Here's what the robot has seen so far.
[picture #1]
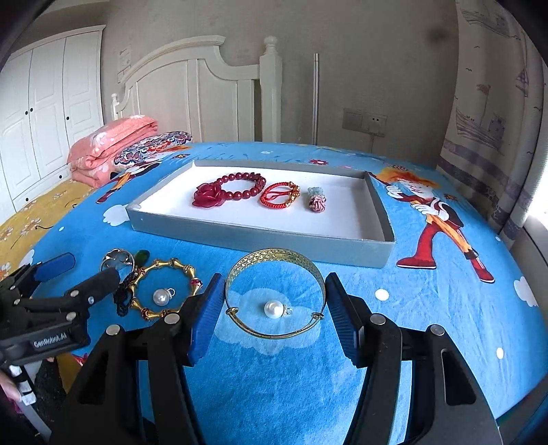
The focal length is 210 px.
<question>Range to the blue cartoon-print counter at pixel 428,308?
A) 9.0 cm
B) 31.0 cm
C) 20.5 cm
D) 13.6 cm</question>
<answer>D</answer>
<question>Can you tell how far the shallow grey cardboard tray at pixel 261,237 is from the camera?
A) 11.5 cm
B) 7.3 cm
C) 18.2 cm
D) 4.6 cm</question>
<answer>C</answer>
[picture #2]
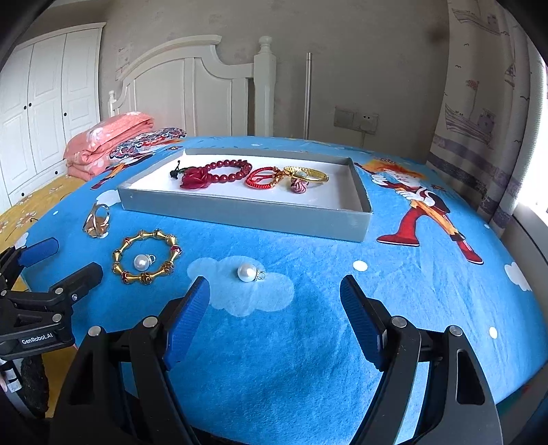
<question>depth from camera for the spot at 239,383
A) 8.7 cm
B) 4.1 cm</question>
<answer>A</answer>
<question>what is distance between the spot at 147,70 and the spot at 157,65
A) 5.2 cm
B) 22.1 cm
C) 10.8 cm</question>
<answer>C</answer>
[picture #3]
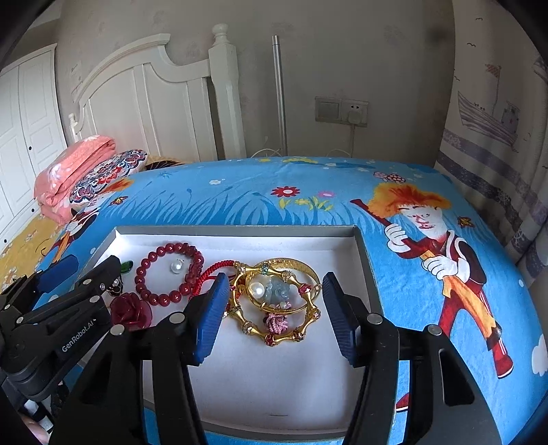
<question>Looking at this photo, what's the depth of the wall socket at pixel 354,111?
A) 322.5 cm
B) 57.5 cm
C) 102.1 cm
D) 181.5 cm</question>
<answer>B</answer>
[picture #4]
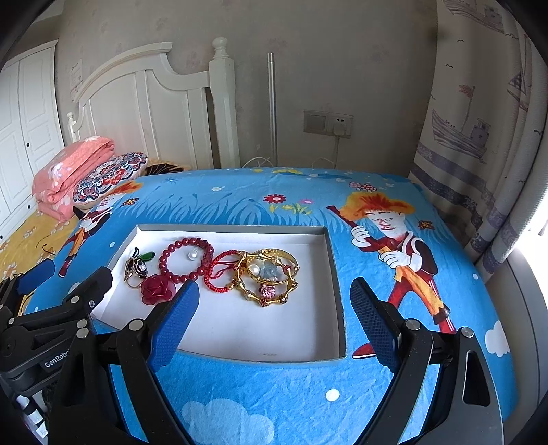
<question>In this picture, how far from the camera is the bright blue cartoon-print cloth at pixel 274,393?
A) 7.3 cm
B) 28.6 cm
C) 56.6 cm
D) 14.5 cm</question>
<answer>D</answer>
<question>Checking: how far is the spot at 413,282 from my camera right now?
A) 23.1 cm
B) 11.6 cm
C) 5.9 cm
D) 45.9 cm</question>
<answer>A</answer>
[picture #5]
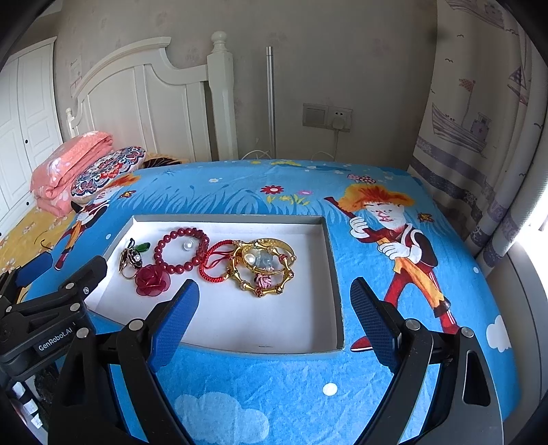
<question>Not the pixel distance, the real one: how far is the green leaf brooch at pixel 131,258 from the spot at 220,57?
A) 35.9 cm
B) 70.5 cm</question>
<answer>B</answer>
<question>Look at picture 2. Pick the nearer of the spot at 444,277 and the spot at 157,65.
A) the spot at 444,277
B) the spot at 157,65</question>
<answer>A</answer>
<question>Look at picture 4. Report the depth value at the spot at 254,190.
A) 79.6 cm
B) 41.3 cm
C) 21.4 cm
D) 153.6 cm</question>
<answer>B</answer>
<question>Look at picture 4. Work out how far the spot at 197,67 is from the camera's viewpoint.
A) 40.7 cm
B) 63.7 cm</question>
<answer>B</answer>
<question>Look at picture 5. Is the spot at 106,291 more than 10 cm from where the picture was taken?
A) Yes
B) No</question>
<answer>A</answer>
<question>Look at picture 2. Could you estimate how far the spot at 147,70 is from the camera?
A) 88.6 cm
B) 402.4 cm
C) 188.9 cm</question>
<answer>A</answer>
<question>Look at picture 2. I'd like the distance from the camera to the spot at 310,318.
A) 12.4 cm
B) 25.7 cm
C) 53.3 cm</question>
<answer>A</answer>
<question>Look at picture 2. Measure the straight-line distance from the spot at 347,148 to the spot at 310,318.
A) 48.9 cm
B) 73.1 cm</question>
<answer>A</answer>
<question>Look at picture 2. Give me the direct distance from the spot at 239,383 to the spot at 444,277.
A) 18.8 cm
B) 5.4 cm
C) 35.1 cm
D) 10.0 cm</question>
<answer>A</answer>
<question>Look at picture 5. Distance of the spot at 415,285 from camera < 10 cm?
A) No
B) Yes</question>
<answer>A</answer>
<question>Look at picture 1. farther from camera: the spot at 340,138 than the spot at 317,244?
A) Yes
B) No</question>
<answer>A</answer>
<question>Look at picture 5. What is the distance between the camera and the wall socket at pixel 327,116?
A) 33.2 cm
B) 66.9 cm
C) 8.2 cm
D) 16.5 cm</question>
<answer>B</answer>
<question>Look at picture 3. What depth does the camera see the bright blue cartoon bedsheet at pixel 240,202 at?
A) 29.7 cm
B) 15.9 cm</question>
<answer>A</answer>
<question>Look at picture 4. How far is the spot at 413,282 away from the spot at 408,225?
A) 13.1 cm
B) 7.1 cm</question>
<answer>A</answer>
